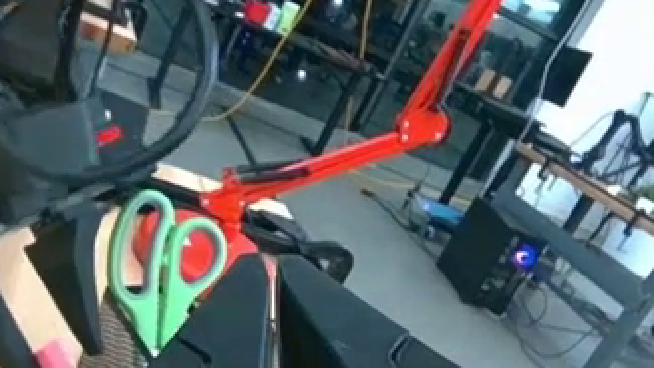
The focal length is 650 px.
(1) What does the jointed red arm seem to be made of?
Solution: It seems to be made of painted metal.
(2) I want the one farther from the camera, point (x=625, y=223) or the scissors seen at (x=163, y=265).
Solution: point (x=625, y=223)
(3) In this photo, does point (x=621, y=32) lie less than 2 m from the point the shot was taken from?
Solution: no
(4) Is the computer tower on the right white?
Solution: No, the computer tower is black.
(5) Tell me the distance from the camera to point (x=358, y=54). In meters, please.
Solution: 4.56 m
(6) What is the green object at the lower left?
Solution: It is a pair of scissors with green handles.
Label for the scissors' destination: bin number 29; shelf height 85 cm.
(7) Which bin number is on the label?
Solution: Bin 29.
